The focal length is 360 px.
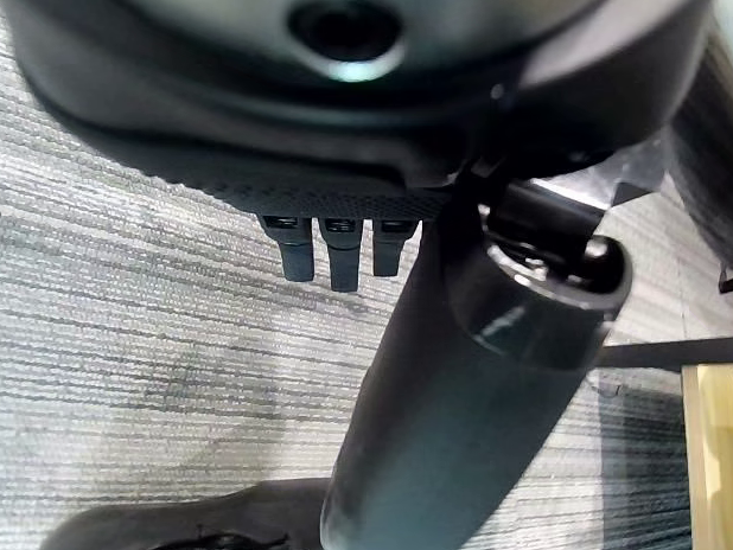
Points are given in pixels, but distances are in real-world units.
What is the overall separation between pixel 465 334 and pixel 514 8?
40 millimetres

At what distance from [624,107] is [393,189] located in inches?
1.43

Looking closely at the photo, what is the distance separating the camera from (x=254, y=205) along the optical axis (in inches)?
3.13

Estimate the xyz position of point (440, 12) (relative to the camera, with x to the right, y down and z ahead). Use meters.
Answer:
(0.008, -0.029, 0.040)

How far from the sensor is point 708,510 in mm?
292

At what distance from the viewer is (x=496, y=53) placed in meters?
0.04

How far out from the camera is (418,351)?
0.06 meters

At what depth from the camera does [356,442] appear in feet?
0.24

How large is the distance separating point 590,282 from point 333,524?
0.254ft

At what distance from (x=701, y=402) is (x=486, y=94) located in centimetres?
42.9

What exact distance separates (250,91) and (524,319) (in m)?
0.05

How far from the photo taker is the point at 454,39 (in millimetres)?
42

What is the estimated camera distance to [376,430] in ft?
0.22

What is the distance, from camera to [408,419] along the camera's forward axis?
0.203ft

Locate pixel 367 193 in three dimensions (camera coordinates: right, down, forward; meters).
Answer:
(0.000, -0.016, 0.070)

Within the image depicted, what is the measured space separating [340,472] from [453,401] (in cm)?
4.0

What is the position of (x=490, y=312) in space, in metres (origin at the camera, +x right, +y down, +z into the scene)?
(0.018, 0.005, 0.050)

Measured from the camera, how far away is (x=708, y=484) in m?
0.30
